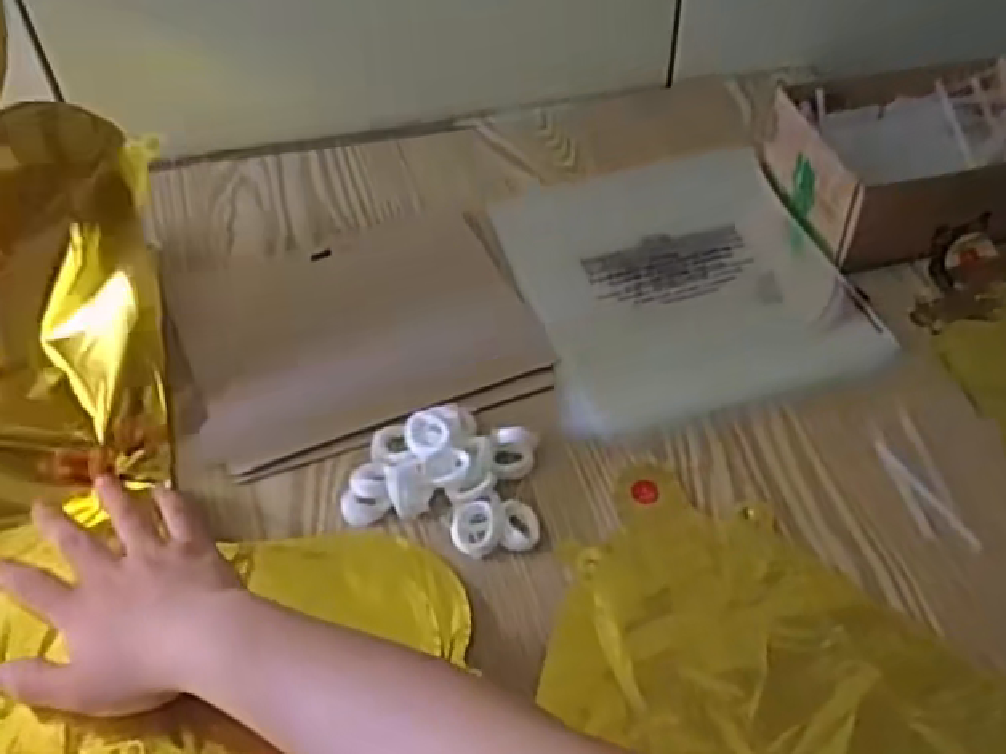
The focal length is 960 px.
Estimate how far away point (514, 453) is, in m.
0.52
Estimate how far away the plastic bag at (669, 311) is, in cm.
62.3
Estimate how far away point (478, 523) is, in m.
0.49
